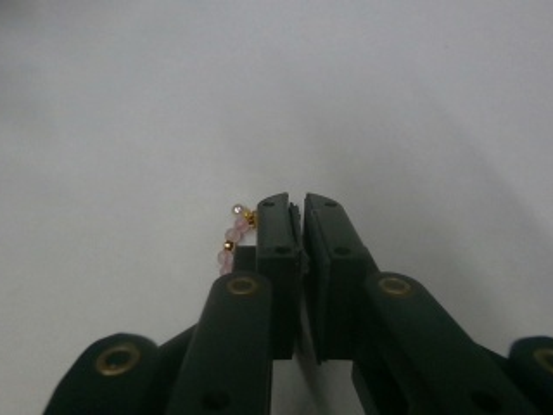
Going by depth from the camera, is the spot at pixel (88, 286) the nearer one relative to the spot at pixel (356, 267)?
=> no
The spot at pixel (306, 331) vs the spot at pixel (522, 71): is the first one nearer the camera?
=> yes
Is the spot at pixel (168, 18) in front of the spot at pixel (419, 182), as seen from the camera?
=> no
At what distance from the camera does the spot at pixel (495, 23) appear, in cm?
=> 15.7 cm, roughly.
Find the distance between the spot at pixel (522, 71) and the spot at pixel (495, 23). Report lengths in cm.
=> ~2.7 cm
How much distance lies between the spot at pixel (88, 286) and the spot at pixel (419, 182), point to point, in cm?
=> That's roughly 10.9 cm.
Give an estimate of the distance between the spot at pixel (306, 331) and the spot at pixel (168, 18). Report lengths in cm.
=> Around 14.4 cm, point to point.
